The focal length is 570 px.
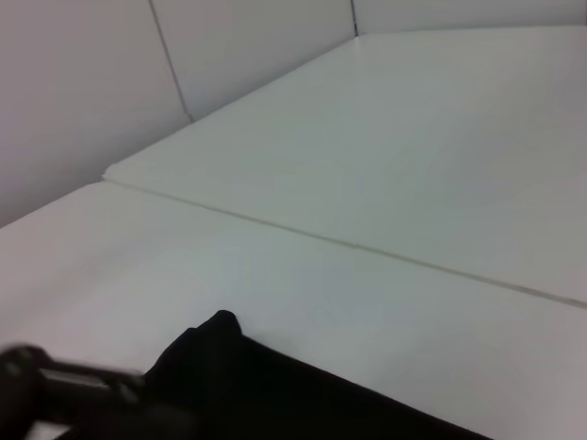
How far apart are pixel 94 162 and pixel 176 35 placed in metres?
0.217

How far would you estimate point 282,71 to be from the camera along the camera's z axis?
97.5 cm

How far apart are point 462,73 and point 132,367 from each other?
0.584m

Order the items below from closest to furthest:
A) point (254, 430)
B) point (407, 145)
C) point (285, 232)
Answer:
1. point (254, 430)
2. point (285, 232)
3. point (407, 145)

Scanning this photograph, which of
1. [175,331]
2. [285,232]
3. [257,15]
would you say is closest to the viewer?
[175,331]

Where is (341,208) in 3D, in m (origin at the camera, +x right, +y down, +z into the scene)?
(0.044, -0.010, 0.521)

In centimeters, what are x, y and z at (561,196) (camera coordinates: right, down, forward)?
(21.3, -1.9, 45.6)

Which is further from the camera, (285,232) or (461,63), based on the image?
(461,63)

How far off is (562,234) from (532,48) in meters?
0.467

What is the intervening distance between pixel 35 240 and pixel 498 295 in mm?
475

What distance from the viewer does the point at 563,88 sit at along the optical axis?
0.643 meters

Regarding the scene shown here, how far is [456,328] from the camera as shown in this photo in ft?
1.161

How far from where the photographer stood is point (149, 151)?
0.785 m

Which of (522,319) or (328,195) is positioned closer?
(522,319)

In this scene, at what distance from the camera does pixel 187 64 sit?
0.853m

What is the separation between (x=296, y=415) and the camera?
12.58 inches

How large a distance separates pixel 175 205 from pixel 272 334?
0.265m

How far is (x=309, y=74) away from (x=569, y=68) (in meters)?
0.394

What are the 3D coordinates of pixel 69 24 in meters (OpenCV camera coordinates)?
(-0.279, -0.245, 0.724)

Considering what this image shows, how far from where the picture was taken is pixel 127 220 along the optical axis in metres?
0.608

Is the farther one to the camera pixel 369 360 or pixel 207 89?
pixel 207 89

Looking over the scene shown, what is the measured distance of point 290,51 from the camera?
978 millimetres

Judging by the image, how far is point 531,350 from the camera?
0.326 m
